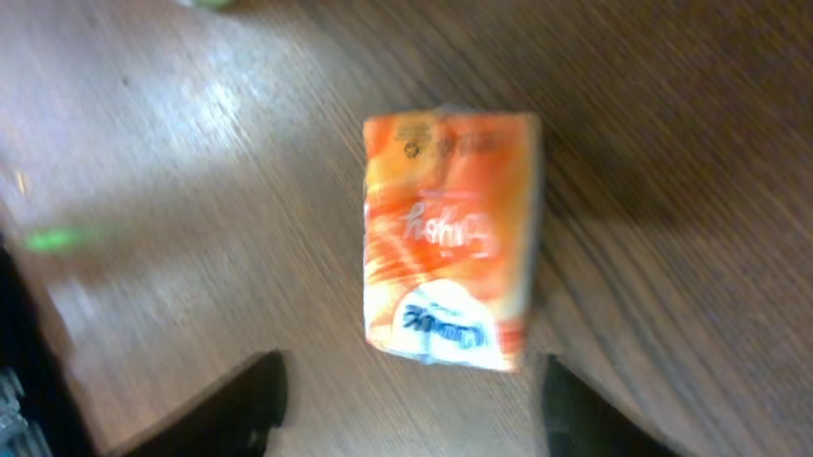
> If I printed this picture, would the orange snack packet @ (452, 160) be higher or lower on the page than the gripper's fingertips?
Higher.
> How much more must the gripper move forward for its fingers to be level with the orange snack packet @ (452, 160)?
0.043 meters.
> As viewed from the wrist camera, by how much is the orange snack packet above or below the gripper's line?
Up: 0.040 meters.
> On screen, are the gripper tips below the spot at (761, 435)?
No.
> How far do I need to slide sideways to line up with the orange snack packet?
Right: 0.014 meters.
